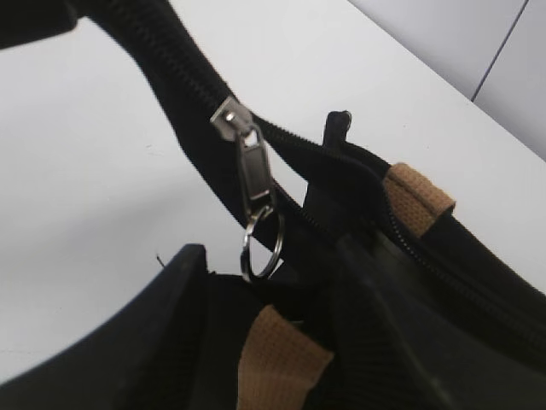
1. Does the zipper @ (253, 170) or point (452, 163) sit farther from the camera?
point (452, 163)
2. Report the depth value at point (174, 376). Answer in cm. A rough figure will do.
8
3. Estimate, in the real 3D scene, the distance from point (225, 219) to the zipper @ (253, 170). Answer in cm. A rough figure will do.
24
